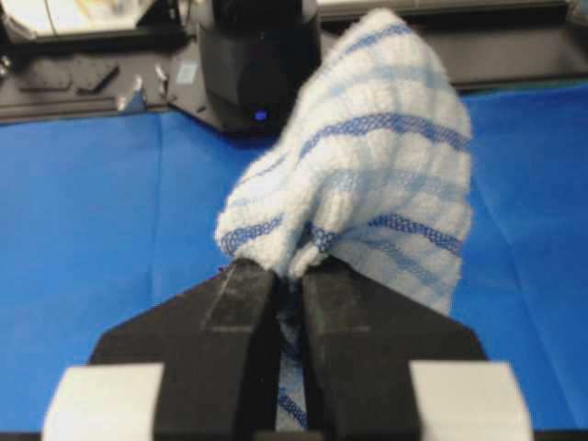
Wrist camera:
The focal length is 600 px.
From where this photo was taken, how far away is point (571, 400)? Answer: 15.6 in
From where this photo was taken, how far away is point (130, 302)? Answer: 18.3 in
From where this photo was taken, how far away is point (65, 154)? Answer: 23.0 in
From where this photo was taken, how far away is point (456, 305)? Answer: 17.8 in
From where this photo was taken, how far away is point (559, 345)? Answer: 16.7 in
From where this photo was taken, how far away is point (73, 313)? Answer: 18.1 in
